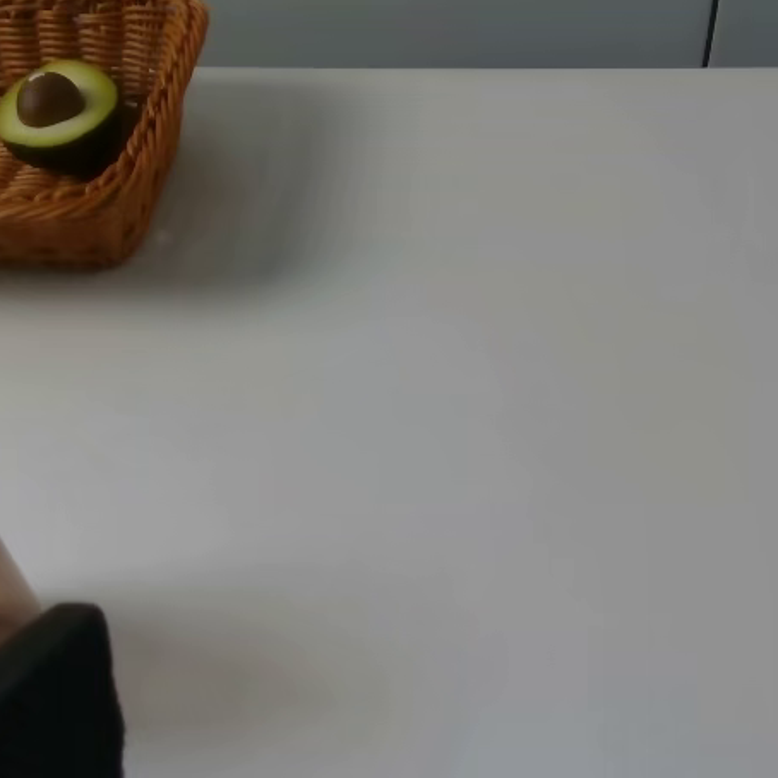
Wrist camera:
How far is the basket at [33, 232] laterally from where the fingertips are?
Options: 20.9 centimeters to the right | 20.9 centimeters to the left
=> 20.9 centimeters to the left
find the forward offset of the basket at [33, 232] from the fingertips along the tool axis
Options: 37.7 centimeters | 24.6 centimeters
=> 37.7 centimeters
